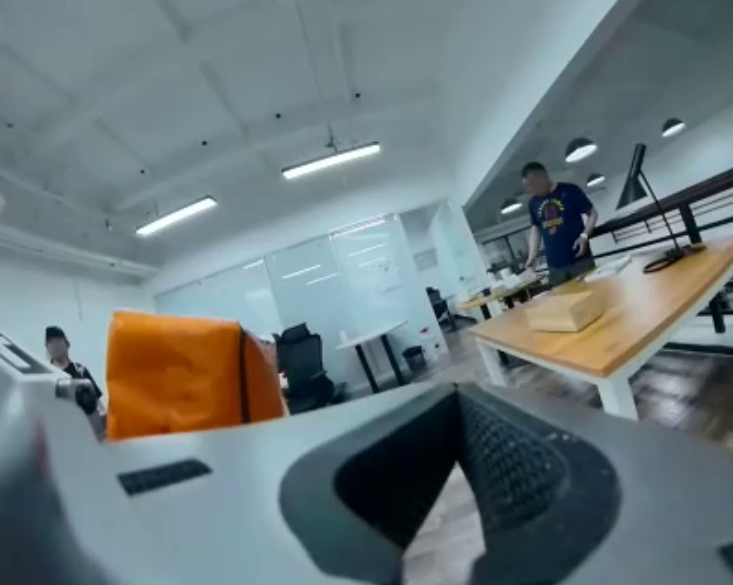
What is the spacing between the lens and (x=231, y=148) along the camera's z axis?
3393 millimetres

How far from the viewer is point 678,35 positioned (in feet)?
4.484

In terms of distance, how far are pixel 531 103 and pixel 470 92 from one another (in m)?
1.168

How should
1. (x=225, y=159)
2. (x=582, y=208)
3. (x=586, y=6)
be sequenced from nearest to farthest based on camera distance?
1. (x=586, y=6)
2. (x=582, y=208)
3. (x=225, y=159)

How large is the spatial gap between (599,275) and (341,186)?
3.912 metres

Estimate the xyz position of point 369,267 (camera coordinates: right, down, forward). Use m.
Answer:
(0.033, -0.366, 4.214)

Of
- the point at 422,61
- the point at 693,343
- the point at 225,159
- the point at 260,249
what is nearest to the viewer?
the point at 693,343

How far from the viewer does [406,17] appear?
2026mm

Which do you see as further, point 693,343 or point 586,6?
point 693,343

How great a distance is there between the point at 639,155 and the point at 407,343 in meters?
3.716

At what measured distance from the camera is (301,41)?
221.9 centimetres

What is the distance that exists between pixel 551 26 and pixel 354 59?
2.195 metres

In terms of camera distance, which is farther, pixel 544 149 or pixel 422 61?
pixel 544 149

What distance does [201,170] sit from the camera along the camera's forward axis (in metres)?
3.659

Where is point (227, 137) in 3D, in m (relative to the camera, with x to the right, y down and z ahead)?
(-1.958, -1.941, 3.382)

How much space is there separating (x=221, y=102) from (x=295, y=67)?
37.61 inches

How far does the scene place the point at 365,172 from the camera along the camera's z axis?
421.1 centimetres

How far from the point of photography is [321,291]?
429.4cm

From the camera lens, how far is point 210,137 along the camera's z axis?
328.5 centimetres

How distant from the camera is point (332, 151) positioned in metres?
3.870

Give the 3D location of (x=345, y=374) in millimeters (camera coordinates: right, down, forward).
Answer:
(-332, 1194, 4196)

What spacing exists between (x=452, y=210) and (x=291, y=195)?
2553 millimetres

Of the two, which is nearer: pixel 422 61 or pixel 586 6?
pixel 586 6
